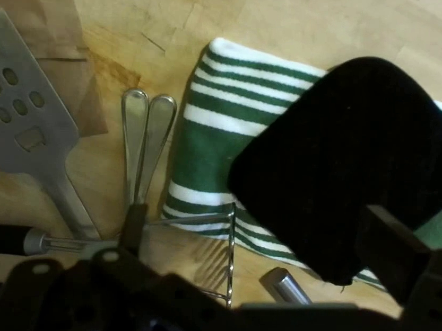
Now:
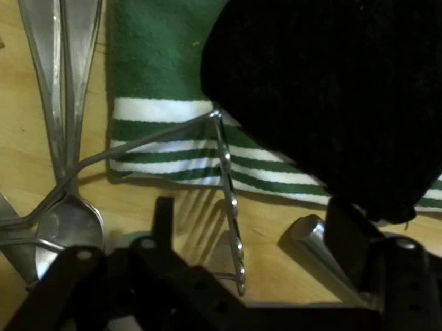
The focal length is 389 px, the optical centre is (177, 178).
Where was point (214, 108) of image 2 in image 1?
[233, 198]
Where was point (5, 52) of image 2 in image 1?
[107, 136]
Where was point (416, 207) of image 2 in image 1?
[354, 277]
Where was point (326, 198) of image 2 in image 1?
[294, 262]
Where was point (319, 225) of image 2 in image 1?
[287, 277]
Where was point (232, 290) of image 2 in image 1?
[221, 302]
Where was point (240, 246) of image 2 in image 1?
[232, 276]
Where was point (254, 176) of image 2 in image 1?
[251, 241]
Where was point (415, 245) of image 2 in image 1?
on the gripper
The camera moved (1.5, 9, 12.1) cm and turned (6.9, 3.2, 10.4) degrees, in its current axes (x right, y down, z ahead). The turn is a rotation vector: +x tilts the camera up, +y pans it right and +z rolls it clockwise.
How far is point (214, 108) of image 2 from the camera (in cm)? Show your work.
Same point in image 1: (233, 198)
Lens distortion: small
Without the rotation = (233, 198) rotated by (-6.9, -3.2, -10.4) degrees = (219, 236)
Shift in y = 236 − 108 = 128 px
Pixels from centre = 236 − 178 = 58 px
Depth = (focal length × move down − pixels from centre × move ahead) ÷ shift = (389 × 9 − 58 × 12.1) ÷ 128 = (3501 − 701.8) ÷ 128 = 2799.2 ÷ 128 = 21.9 cm
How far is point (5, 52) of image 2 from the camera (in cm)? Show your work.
Same point in image 1: (107, 136)
Lens distortion: small
Without the rotation = (107, 136) rotated by (-6.9, -3.2, -10.4) degrees = (82, 198)
Shift in y = 198 − 52 = 146 px
Pixels from centre = 198 − 178 = 20 px
Depth = (focal length × move down − pixels from centre × move ahead) ÷ shift = (389 × 9 − 20 × 12.1) ÷ 146 = (3501 − 242) ÷ 146 = 3259 ÷ 146 = 22.3 cm
